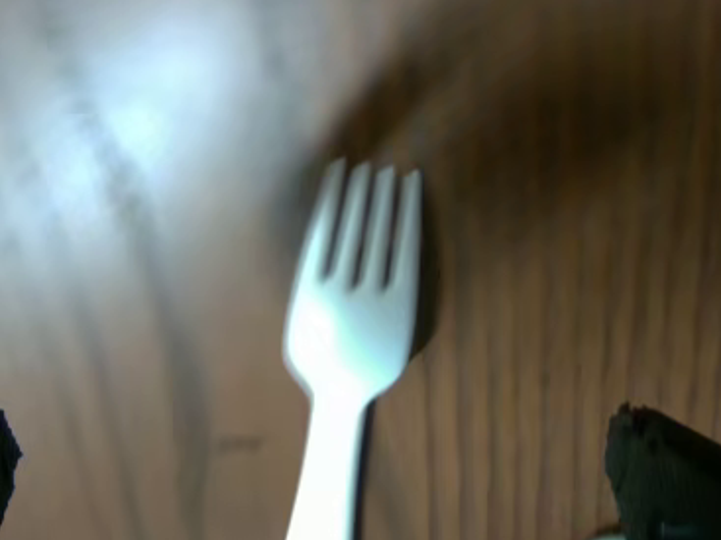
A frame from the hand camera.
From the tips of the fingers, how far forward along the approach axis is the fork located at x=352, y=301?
4.1 cm from the fingertips.
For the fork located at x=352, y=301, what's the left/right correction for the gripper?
1.1 cm to the right, more or less.
